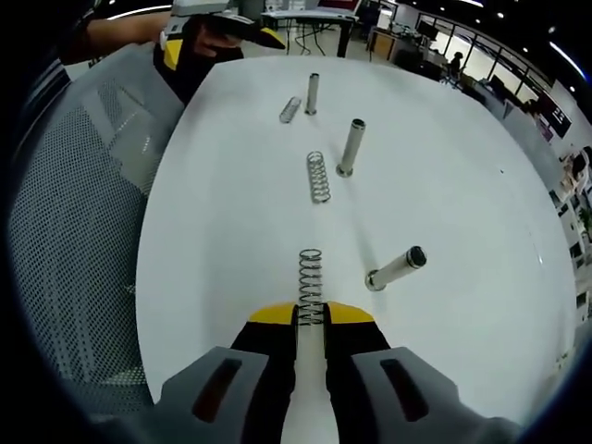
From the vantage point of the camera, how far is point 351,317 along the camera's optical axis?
88mm

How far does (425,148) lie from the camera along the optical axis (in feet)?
0.741

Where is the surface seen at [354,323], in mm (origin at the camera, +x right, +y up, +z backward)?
(24, -49, -82)

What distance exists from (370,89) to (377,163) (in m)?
0.238

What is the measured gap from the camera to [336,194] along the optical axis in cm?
17.0

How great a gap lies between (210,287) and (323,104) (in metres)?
0.274

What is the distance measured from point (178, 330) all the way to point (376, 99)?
0.414 m

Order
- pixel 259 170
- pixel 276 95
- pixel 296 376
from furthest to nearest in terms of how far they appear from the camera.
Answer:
pixel 276 95
pixel 259 170
pixel 296 376

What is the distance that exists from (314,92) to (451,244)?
0.233 meters

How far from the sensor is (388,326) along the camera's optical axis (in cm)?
11.5

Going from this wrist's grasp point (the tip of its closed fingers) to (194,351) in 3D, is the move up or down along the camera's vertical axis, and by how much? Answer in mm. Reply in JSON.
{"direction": "down", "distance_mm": 29}

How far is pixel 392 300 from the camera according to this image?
12.6 centimetres

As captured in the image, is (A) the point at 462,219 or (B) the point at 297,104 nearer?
(A) the point at 462,219

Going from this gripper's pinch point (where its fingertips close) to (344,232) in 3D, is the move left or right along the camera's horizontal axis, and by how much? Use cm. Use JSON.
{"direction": "right", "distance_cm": 2.8}

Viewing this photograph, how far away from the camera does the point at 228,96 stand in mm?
263

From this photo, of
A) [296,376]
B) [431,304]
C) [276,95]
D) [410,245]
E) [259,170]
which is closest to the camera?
[296,376]

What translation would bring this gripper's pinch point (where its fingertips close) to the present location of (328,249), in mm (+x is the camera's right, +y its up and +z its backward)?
(14, 40, -18)

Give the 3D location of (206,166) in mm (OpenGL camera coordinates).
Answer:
(-99, 54, -179)

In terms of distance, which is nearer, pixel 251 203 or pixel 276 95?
pixel 251 203

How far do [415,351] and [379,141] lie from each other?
226 millimetres

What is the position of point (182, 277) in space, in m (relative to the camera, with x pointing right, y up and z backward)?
(-0.091, -0.044, -0.123)

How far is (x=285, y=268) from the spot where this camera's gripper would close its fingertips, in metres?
0.034

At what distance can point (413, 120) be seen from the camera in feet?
0.869

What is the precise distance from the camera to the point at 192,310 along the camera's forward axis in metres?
0.112

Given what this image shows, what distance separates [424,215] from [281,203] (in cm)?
13.6

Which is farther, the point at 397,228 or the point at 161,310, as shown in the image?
the point at 397,228

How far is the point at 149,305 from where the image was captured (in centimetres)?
10.7
